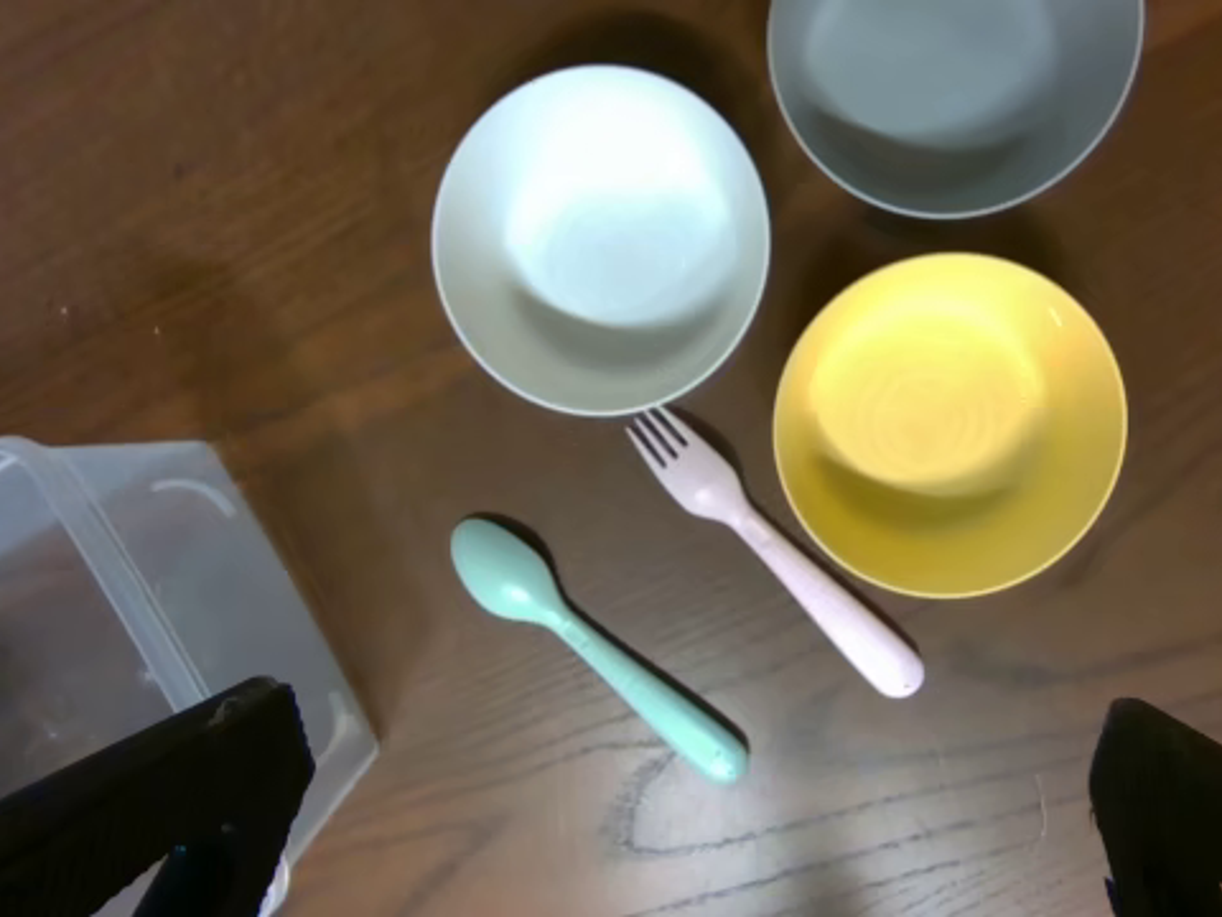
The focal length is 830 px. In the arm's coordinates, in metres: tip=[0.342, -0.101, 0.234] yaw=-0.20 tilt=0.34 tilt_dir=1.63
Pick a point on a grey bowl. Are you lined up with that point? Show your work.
Grey bowl: pixel (953, 98)
Going straight down, the gripper lands at: (744, 485)
Gap right in the picture ≈ 0.077 m
Gap up in the picture ≈ 0.149 m
Picture right, in the arm's axes = (cos(yaw), sin(yaw)) = (cos(-0.20), sin(-0.20)) = (0.980, -0.199)
Picture up, in the arm's axes = (-sin(yaw), cos(yaw)) = (0.199, 0.980)
Move = gap right * picture right + gap up * picture up = 0.077 * (0.980, -0.199) + 0.149 * (0.199, 0.980) = (0.105, 0.131) m
New position = tip + move = (0.342, -0.101) + (0.105, 0.131) = (0.447, 0.030) m
Distance to move = sqrt(0.105^2 + 0.131^2) = 0.168 m
Lined up (within 0.02 m)? 0.168 >= 0.02, so no
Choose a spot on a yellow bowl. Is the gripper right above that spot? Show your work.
Yellow bowl: pixel (953, 385)
Going straight down, the gripper lands at: (744, 485)
Gap right in the picture ≈ 0.080 m
Gap up in the picture ≈ 0.041 m
Picture right, in the arm's axes = (cos(yaw), sin(yaw)) = (cos(-0.20), sin(-0.20)) = (0.980, -0.199)
Picture up, in the arm's axes = (-sin(yaw), cos(yaw)) = (0.199, 0.980)
Move = gap right * picture right + gap up * picture up = 0.080 * (0.980, -0.199) + 0.041 * (0.199, 0.980) = (0.087, 0.024) m
New position = tip + move = (0.342, -0.101) + (0.087, 0.024) = (0.429, -0.077) m
Distance to move = sqrt(0.087^2 + 0.024^2) = 0.090 m
Lined up (within 0.02 m)? 0.090 >= 0.02, so no
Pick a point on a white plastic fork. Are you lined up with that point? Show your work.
White plastic fork: pixel (686, 462)
Going straight down, the gripper lands at: (744, 485)
Gap right in the picture ≈ -0.023 m
Gap up in the picture ≈ 0.010 m
Picture right, in the arm's axes = (cos(yaw), sin(yaw)) = (cos(-0.20), sin(-0.20)) = (0.980, -0.199)
Picture up, in the arm's axes = (-sin(yaw), cos(yaw)) = (0.199, 0.980)
Move = gap right * picture right + gap up * picture up = -0.023 * (0.980, -0.199) + 0.010 * (0.199, 0.980) = (-0.021, 0.014) m
New position = tip + move = (0.342, -0.101) + (-0.021, 0.014) = (0.321, -0.087) m
Distance to move = sqrt((-0.021)^2 + 0.014^2) = 0.025 m
Lined up (within 0.02 m)? 0.025 >= 0.02, so no
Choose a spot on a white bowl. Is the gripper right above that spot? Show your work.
White bowl: pixel (602, 207)
Going straight down, the gripper lands at: (744, 485)
Gap right in the picture ≈ -0.058 m
Gap up in the picture ≈ 0.111 m
Picture right, in the arm's axes = (cos(yaw), sin(yaw)) = (cos(-0.20), sin(-0.20)) = (0.980, -0.199)
Picture up, in the arm's axes = (-sin(yaw), cos(yaw)) = (0.199, 0.980)
Move = gap right * picture right + gap up * picture up = -0.058 * (0.980, -0.199) + 0.111 * (0.199, 0.980) = (-0.035, 0.120) m
New position = tip + move = (0.342, -0.101) + (-0.035, 0.120) = (0.307, 0.019) m
Distance to move = sqrt((-0.035)^2 + 0.120^2) = 0.125 m
Lined up (within 0.02 m)? 0.125 >= 0.02, so no
